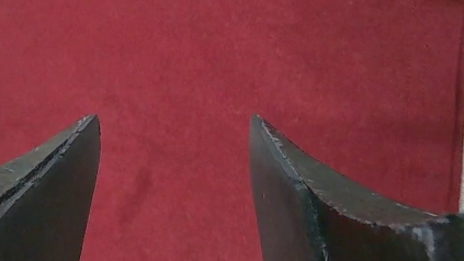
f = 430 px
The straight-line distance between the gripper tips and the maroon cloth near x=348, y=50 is 0.12 m.
